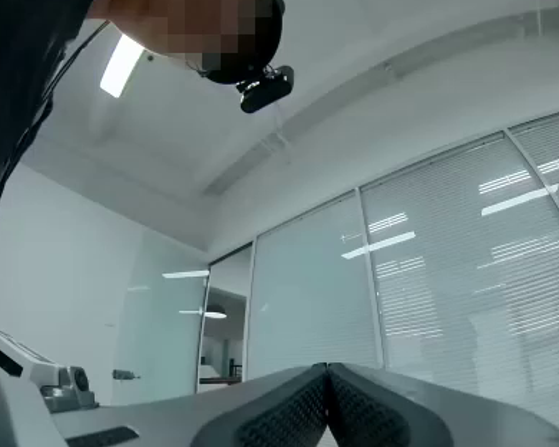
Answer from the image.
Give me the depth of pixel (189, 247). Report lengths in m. Roughly 2.32 m.
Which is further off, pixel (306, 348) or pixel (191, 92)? Pixel (191, 92) is further.
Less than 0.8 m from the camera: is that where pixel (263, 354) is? no
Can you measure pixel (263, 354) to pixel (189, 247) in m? It comes to 1.46 m.
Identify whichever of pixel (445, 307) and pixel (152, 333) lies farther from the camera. Pixel (152, 333) is farther.
